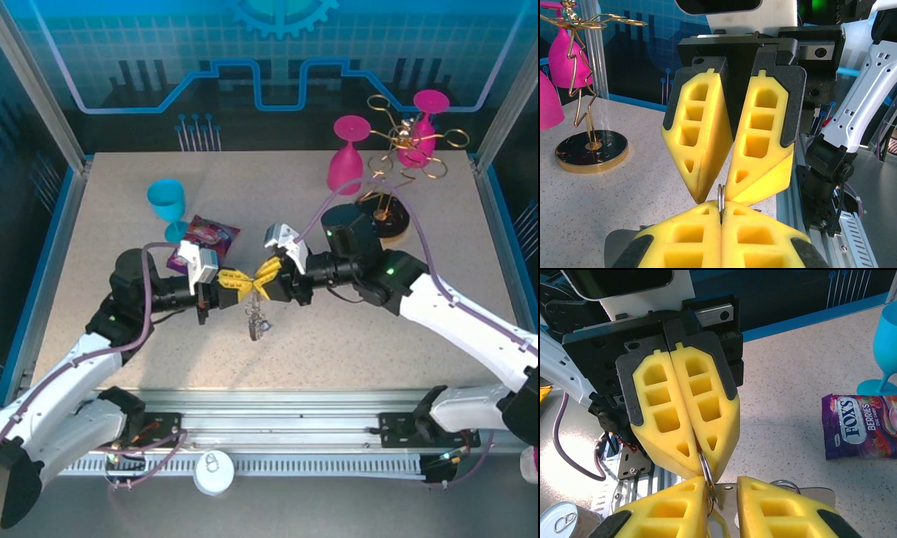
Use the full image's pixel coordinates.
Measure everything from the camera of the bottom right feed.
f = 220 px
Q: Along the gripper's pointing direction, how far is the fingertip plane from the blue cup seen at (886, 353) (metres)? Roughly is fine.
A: 0.26
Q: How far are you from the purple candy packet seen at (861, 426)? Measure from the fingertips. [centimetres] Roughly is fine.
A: 35
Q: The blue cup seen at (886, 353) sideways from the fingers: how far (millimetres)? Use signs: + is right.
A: +252
